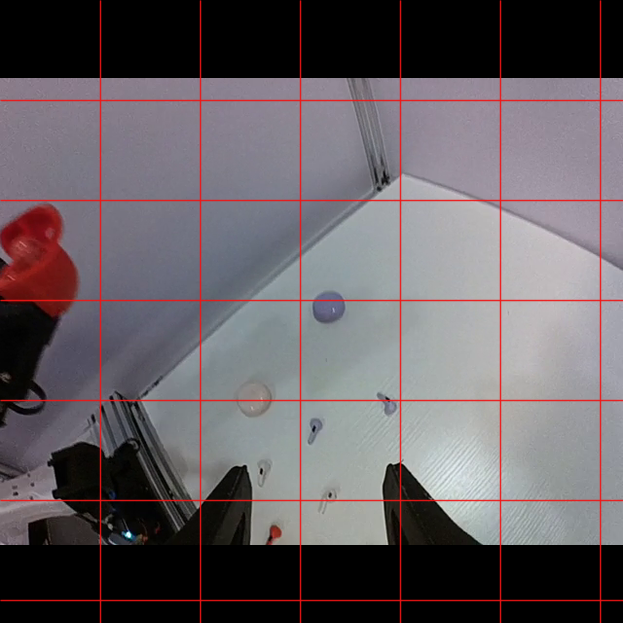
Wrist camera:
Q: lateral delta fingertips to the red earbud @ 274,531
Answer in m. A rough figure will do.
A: 0.05 to the left
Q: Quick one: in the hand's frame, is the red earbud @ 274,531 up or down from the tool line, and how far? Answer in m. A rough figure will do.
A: 0.29 down
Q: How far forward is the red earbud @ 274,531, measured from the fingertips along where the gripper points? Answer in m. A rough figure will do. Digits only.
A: 0.13
